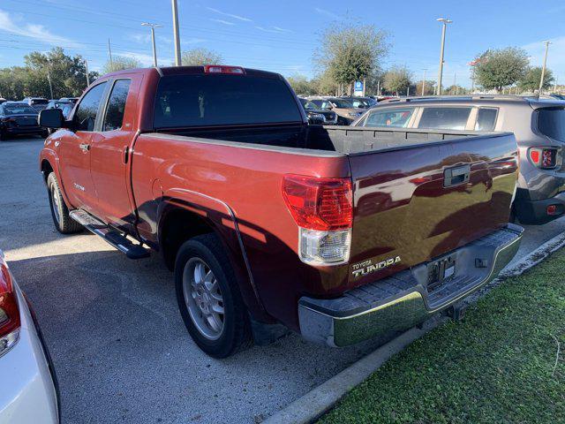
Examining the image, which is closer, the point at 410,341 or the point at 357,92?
the point at 410,341

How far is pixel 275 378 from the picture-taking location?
2822 mm

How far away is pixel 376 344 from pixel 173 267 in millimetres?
1754

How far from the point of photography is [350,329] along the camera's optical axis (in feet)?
6.89

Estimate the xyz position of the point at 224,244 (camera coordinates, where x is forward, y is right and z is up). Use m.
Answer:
(2.58, -0.36, -0.20)

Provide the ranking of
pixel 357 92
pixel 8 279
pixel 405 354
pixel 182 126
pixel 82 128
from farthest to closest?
pixel 357 92 → pixel 82 128 → pixel 182 126 → pixel 405 354 → pixel 8 279

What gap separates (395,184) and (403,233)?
313 millimetres

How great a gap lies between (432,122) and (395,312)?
4.41 m

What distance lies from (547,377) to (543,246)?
2.85 meters

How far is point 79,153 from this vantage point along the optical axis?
449cm

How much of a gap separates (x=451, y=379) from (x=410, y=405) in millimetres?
410

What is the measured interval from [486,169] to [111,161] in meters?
3.07

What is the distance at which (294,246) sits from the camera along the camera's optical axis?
2.13 metres

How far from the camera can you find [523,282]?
13.2ft

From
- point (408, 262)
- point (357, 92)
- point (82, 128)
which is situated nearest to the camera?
point (408, 262)

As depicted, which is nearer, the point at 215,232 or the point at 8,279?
the point at 8,279

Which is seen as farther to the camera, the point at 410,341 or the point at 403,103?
the point at 403,103

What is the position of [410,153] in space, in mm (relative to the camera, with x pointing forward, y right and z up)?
(2275, 698, 319)

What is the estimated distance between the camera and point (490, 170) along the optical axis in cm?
282

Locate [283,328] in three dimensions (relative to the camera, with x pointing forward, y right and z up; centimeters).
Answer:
(263, 1, -73)

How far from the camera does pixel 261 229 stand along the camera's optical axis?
89.7 inches

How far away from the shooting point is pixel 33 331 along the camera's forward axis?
1.84 metres

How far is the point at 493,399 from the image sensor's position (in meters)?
2.49
